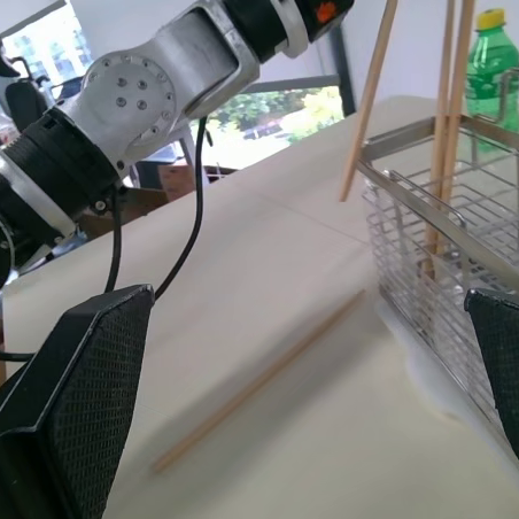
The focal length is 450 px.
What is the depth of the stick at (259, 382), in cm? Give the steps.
Physical size ≈ 22.7 cm
Endpoints: (154, 471), (363, 296)
Size in pixels = √((363 − 154)² + (471 − 296)²) = 273 px
Distance from the camera = focal length × physical size ÷ size in pixels = 450 × 22.7 ÷ 273 = 37.4 cm
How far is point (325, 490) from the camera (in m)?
0.27
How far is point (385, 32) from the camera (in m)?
0.24
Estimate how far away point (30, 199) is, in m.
0.25
